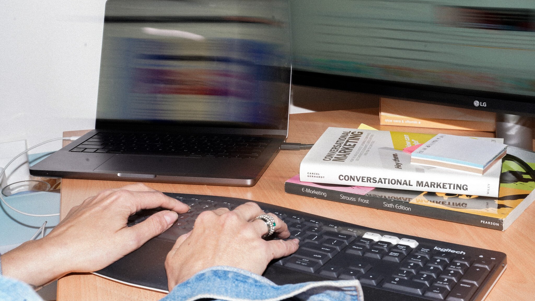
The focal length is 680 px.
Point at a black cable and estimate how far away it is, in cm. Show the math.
Position in the image: (295, 146)
Endpoints: (280, 146), (313, 144)
Size in the image = sqrt((313 - 280)^2 + (146 - 144)^2) = 33 px
True size ≈ 4.8 cm
Distance = focal length * true size / size in the image = 680 * 4.8 / 33 = 98.9 cm
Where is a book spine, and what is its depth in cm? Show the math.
Position in the image: (395, 206)
Endpoints: (284, 187), (502, 225)
Size in the image = sqrt((502 - 284)^2 + (225 - 187)^2) = 221 px
True size ≈ 24.6 cm
Distance = focal length * true size / size in the image = 680 * 24.6 / 221 = 75.7 cm
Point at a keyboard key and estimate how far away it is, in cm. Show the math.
Position in the image: (405, 285)
Endpoints: (383, 283), (426, 287)
Size in the image = sqrt((426 - 383)^2 + (287 - 283)^2) = 43 px
True size ≈ 3.8 cm
Distance = focal length * true size / size in the image = 680 * 3.8 / 43 = 60.1 cm
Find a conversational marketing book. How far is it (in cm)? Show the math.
Position in the image: (388, 164)
Endpoints: (307, 153), (498, 182)
Size in the image = sqrt((498 - 307)^2 + (182 - 153)^2) = 193 px
True size ≈ 22.5 cm
Distance = focal length * true size / size in the image = 680 * 22.5 / 193 = 79.3 cm
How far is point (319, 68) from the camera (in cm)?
105.7
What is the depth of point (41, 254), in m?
0.688
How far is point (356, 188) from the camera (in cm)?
78.3
